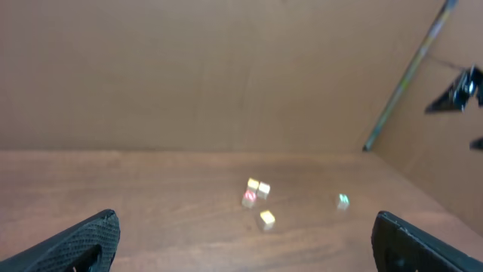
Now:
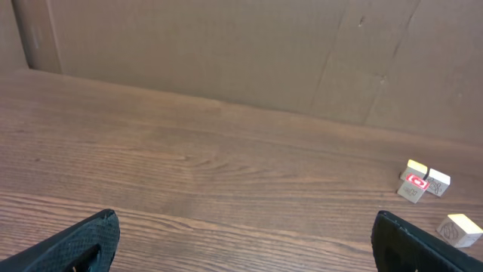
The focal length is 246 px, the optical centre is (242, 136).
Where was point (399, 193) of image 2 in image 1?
[242, 203]
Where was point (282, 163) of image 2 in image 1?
[170, 200]
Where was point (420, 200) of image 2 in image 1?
[254, 205]
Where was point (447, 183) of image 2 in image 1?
[267, 191]
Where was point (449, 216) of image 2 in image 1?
[260, 213]
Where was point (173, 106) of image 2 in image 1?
[78, 166]
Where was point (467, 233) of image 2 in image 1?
[266, 223]
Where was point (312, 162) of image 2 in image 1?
[190, 194]
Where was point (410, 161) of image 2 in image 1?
[249, 180]
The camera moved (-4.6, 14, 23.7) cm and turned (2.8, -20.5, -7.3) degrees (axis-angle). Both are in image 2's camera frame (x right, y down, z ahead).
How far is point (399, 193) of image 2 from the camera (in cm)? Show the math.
Match in image 1: (242, 203)
Lens distortion: small
Corrected for the turn = (242, 203) rotated by (-2.8, 20.5, 7.3) degrees = (324, 226)
Shift in x = 324 - 399 = -75 px
Pixels from centre = 324 - 242 = 82 px
Depth = (focal length * move right - pixels from centre * move ahead) / shift = (246 * (-4.6) - 82 * 23.7) / (-75) = (-1131.6 - 1943.4) / (-75) = -3075 / (-75) = 41.0 cm
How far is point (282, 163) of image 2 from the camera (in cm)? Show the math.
Match in image 1: (170, 200)
Lens distortion: small
Corrected for the turn = (170, 200) rotated by (-2.8, 20.5, 7.3) degrees = (251, 206)
Shift in y = 206 - 163 = 43 px
Pixels from centre = 206 - 136 = 70 px
Depth = (focal length * move down - pixels from centre * move ahead) / shift = (246 * 14 - 70 * 23.7) / 43 = (3444 - 1659) / 43 = 1785 / 43 = 41.5 cm
